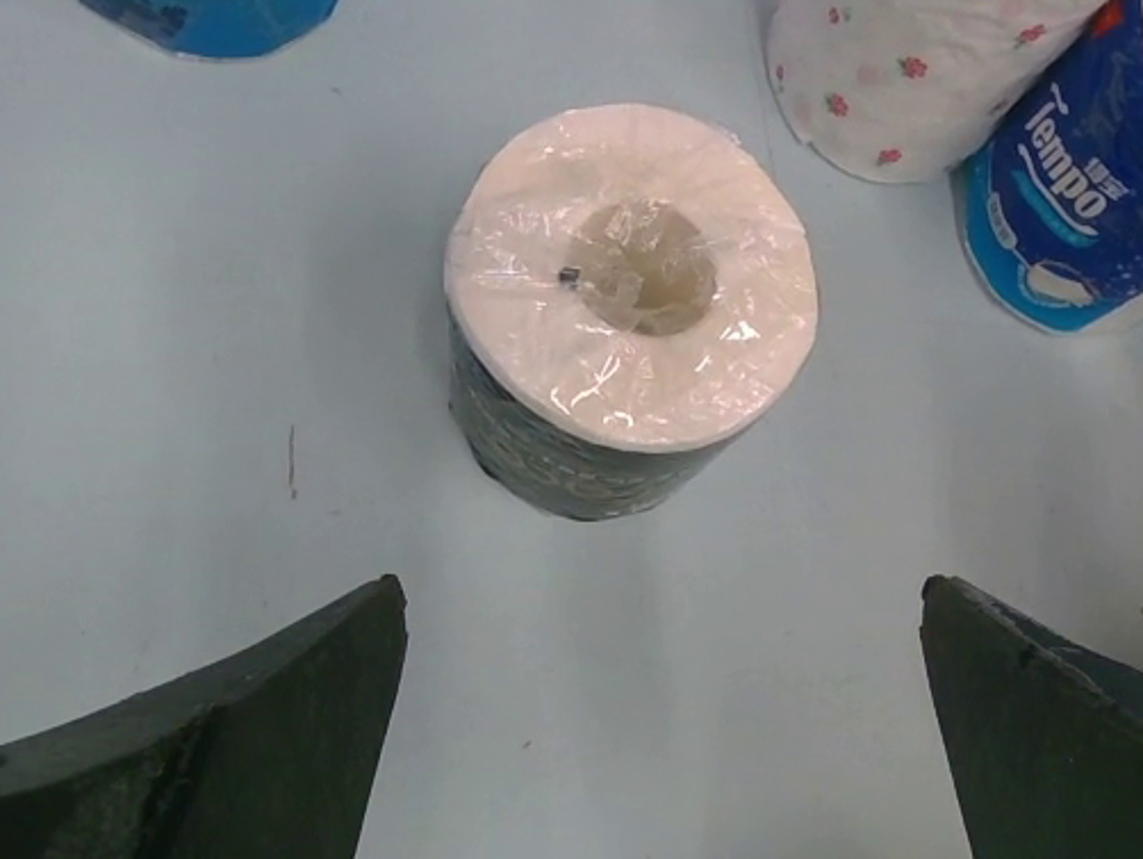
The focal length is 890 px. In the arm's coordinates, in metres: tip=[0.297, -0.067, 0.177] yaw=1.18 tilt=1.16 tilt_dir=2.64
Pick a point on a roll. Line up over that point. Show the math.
Roll: at (629, 270)
Spot straight below the gripper: (556, 663)
Error right in the image ~ 0.006 m
Error up in the image ~ 0.095 m
Image right, in the arm's axes = (cos(yaw), sin(yaw)) = (cos(1.18), sin(1.18)) = (0.381, 0.925)
Image up, in the arm's axes = (-sin(yaw), cos(yaw)) = (-0.925, 0.381)
Move = error right * image right + error up * image up = 0.006 * (0.381, 0.925) + 0.095 * (-0.925, 0.381) = (-0.086, 0.042) m
Goal = tip + move = (0.297, -0.067) + (-0.086, 0.042) = (0.211, -0.025) m
Distance to move = sqrt((-0.086)**2 + 0.042**2) = 0.096 m
Lined up to begin with (within 0.02 m)? 0.096 >= 0.02, so no
